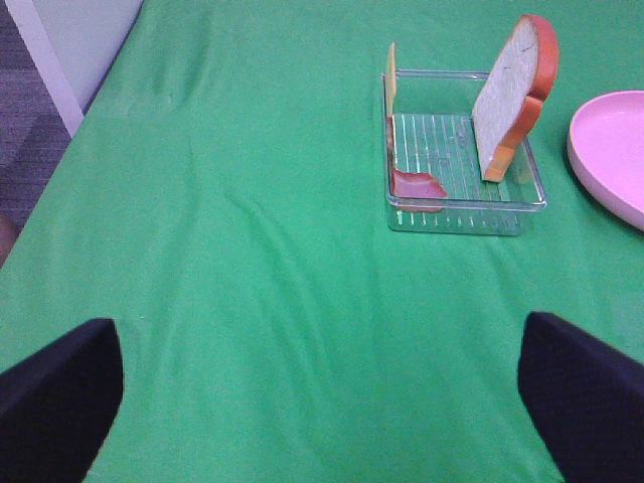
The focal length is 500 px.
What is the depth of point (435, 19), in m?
0.70
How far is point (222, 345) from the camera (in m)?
0.38
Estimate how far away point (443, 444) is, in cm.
34.1
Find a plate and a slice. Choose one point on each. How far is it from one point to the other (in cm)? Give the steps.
Plate: at (607, 126), depth ≈ 54.5 cm
Slice: at (508, 105), depth ≈ 45.9 cm
Difference in the image plane ≈ 13.9 cm
Depth difference = 54.5 − 45.9 = 8.6 cm
Straight-line distance = √(difference in the image plane² + depth difference²) = √(13.9² + 8.6²) = 16.3 cm
